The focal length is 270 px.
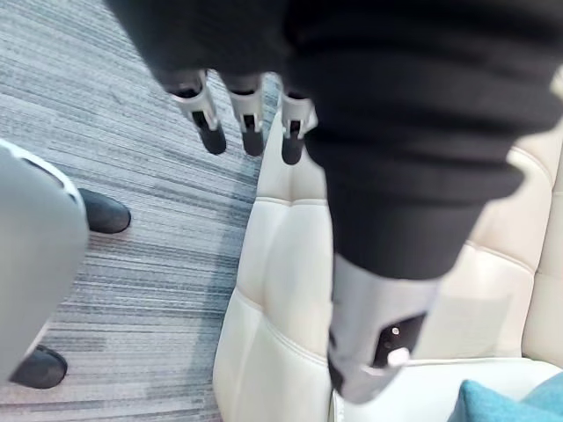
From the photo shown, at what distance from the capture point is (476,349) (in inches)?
14.69

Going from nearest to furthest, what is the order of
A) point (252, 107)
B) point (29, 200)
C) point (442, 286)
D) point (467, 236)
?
1. point (467, 236)
2. point (252, 107)
3. point (29, 200)
4. point (442, 286)

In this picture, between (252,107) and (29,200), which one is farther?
(29,200)

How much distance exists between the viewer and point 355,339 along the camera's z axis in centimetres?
6.9

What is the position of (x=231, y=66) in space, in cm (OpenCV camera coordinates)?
(-1.5, -4.0, 6.9)

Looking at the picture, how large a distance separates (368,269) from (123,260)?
1.834 feet

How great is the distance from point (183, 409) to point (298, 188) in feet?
1.798

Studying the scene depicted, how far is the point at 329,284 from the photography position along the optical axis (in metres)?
0.289

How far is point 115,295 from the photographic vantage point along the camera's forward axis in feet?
1.646

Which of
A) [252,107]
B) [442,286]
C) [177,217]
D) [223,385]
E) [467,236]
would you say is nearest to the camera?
[467,236]

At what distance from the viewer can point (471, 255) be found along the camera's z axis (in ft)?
1.158

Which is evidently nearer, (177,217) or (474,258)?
(474,258)

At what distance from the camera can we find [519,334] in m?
0.425

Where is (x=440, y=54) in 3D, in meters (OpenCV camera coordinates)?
(0.025, -0.027, 0.044)

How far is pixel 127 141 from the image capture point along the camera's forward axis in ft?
1.628

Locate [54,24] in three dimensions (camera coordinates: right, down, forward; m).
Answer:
(-0.398, -0.331, 0.441)

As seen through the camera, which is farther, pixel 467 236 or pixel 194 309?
pixel 194 309

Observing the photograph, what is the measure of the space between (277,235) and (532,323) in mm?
470

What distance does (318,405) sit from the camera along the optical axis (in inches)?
10.61

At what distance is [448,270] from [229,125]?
1.907ft

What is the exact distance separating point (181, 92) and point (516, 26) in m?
0.100

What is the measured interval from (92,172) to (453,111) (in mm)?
577

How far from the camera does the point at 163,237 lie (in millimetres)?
532
